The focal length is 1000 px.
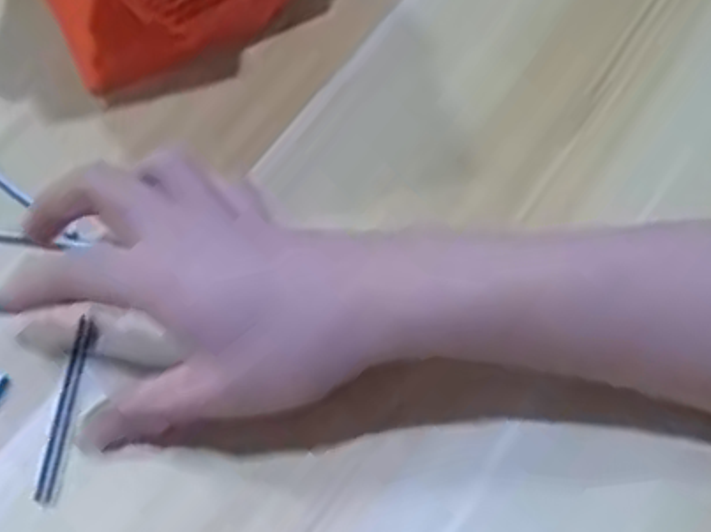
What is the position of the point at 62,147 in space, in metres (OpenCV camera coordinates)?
(-0.143, -0.058, 0.503)

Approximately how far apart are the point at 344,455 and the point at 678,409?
12.4cm

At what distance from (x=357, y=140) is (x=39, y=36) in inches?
7.32

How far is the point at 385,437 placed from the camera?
0.368m

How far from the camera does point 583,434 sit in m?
0.366

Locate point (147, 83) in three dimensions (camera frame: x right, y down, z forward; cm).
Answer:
(-10.4, -9.1, 51.4)

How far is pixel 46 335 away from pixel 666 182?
298mm

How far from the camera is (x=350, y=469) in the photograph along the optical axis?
0.363 m

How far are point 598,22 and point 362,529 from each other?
10.68 inches

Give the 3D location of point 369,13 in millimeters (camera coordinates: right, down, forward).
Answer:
(8, -135, 539)

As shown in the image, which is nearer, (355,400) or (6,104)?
(355,400)

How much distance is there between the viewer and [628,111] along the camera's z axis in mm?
488

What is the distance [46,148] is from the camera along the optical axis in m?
0.505

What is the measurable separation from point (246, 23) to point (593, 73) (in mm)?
177

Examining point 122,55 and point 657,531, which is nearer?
point 657,531

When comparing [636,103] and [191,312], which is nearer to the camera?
[191,312]

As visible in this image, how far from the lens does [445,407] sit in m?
0.372

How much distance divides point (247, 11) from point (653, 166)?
21.8cm

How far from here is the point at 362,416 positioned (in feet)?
1.221

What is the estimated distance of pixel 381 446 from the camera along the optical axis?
0.365 m

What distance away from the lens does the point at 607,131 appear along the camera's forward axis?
49.6 cm
